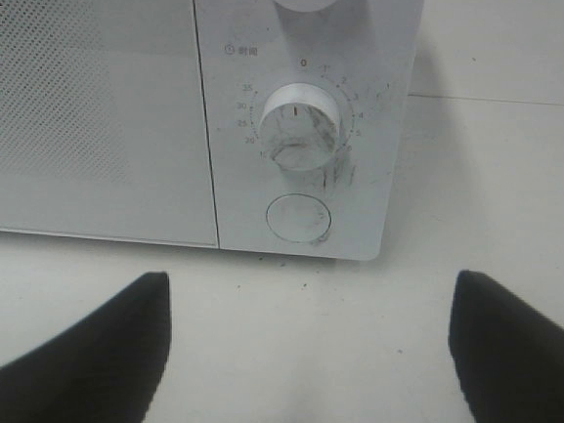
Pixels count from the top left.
Input: Are my finger tips less than 2 inches off from the timer knob at (300, 124)? Write 1 for yes and 0 for no.
Output: 0
